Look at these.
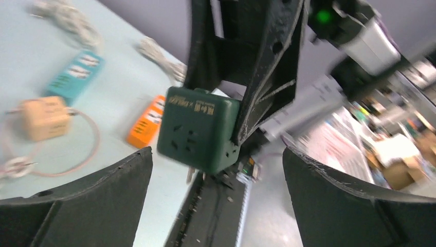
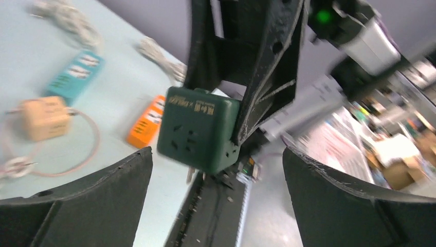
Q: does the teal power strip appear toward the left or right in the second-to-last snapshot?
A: Left.
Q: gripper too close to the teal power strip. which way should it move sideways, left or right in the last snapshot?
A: Right.
